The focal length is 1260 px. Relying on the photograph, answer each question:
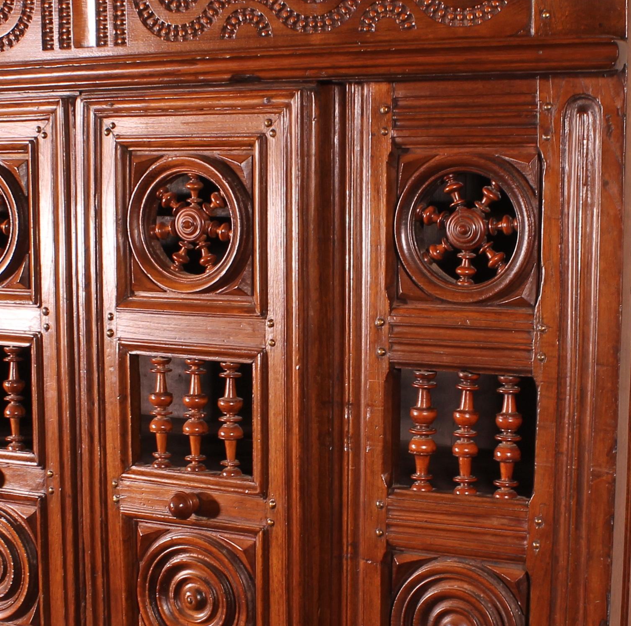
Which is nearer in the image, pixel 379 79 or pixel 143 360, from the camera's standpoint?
pixel 379 79

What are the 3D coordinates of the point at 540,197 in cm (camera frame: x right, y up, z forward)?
(42, 22, 241)

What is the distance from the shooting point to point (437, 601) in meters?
2.57

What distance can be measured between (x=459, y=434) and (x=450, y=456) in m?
0.50

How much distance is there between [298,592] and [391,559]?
22 centimetres

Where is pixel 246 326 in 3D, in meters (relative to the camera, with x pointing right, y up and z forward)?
(-0.15, -0.03, 2.67)

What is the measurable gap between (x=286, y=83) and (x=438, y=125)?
33cm

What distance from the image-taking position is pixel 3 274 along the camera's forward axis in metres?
2.96

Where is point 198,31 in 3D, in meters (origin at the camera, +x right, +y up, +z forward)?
(-0.25, 0.59, 2.67)

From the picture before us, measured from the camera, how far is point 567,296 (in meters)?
2.39

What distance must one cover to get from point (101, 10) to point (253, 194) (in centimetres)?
54

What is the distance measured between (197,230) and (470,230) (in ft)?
2.01

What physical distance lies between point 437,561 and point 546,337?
523mm

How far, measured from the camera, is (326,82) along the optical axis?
8.47 ft

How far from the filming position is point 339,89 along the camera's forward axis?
2.57 meters

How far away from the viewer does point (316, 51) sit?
2.53 metres

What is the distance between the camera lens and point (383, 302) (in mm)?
2549

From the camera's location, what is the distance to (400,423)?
3105 millimetres

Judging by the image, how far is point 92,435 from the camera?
2.87 metres
